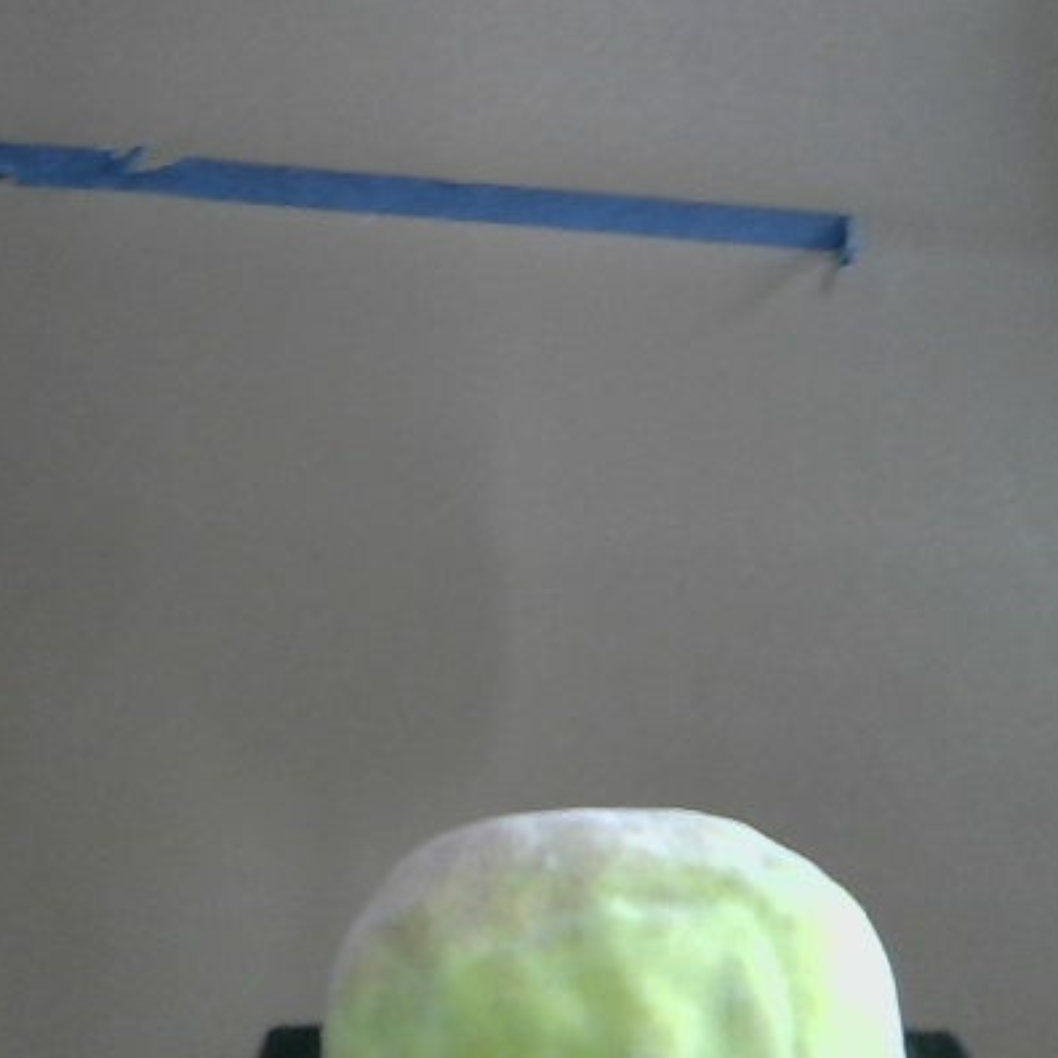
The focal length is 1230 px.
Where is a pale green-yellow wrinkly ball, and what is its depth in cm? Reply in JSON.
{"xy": [560, 931], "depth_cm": 16.6}
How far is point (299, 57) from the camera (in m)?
0.301
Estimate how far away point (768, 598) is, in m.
0.299
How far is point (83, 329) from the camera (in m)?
0.285
